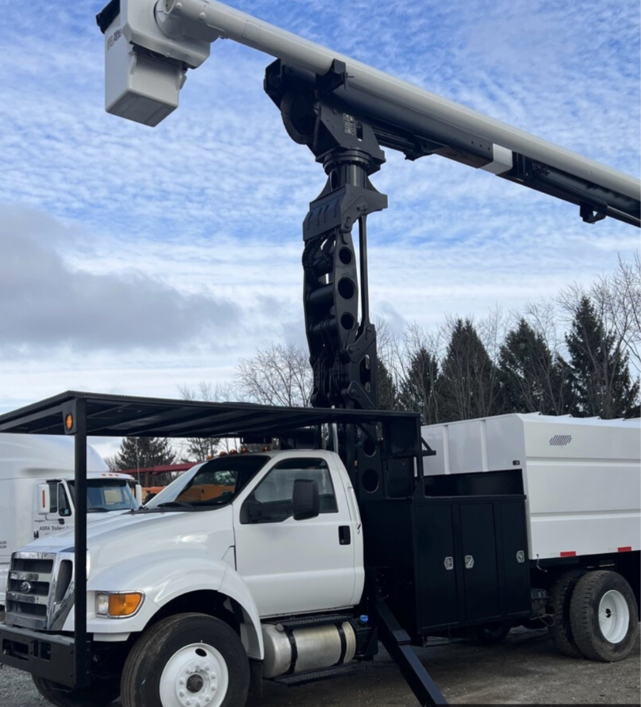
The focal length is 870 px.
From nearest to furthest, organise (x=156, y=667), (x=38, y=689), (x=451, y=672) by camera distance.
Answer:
(x=156, y=667) → (x=38, y=689) → (x=451, y=672)

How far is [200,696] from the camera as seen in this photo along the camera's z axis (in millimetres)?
6352

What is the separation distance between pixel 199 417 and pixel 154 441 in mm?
55526

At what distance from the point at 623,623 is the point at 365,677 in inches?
115

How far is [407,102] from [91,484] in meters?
8.88

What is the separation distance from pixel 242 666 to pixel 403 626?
1.94 meters

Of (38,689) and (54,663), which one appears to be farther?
(38,689)

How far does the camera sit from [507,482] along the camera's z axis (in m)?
9.35

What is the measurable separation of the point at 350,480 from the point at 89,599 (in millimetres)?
2718

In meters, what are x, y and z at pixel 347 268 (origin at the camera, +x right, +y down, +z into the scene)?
(0.28, -0.89, 9.11)

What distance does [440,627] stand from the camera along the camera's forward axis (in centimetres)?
799

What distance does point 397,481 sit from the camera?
877cm

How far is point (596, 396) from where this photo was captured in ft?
106

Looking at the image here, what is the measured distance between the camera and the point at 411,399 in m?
36.3

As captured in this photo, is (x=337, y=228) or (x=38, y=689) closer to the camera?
(x=38, y=689)

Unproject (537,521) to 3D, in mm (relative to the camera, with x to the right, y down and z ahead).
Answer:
(2277, 1765, 9117)

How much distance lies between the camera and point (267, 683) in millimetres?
8875

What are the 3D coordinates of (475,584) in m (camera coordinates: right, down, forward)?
(1.49, 2.22, 8.38)

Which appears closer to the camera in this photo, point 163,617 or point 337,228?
point 163,617

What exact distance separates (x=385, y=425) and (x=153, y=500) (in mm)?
2340

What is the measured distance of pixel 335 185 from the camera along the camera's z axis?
9.57 m

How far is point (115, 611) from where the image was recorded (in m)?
6.23

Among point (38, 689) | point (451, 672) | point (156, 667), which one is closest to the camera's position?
point (156, 667)
